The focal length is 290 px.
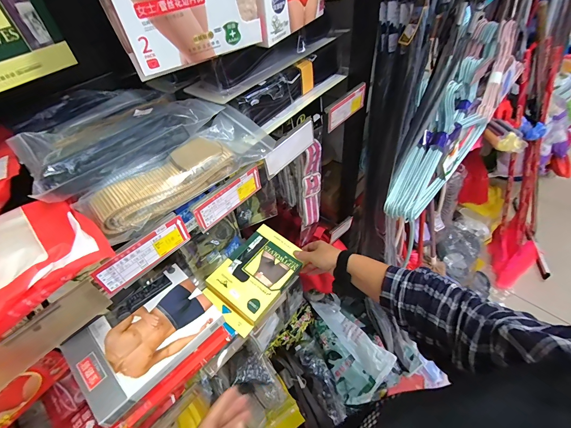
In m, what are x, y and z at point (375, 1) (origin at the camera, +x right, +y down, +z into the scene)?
(0.137, -0.322, 0.432)

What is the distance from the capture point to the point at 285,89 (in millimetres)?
414

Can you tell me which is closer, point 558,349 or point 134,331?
point 558,349

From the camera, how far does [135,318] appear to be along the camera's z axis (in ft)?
1.48

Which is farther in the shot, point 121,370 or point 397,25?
point 397,25

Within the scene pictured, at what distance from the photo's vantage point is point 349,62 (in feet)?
1.66

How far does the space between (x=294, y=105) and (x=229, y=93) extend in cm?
10.9

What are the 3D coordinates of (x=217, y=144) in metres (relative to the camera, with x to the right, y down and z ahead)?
(-0.081, -0.082, 0.339)

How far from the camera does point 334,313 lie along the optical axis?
1.04 metres

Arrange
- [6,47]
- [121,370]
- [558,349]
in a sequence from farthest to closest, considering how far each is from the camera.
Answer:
[121,370]
[6,47]
[558,349]

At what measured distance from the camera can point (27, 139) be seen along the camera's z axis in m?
0.33

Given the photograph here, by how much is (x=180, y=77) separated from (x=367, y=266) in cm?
43.3

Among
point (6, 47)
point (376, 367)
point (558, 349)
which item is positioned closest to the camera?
point (558, 349)

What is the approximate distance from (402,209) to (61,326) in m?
0.63

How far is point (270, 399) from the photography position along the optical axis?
0.86 meters

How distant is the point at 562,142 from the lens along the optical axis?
1.34 metres

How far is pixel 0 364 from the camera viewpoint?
359 mm

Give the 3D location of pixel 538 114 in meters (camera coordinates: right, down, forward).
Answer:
(1.035, -0.405, 1.167)

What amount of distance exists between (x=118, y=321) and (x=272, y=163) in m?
0.35

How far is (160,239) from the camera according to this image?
0.30 metres

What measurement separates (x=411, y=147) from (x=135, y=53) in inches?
18.87

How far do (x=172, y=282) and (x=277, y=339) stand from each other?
61.2 centimetres
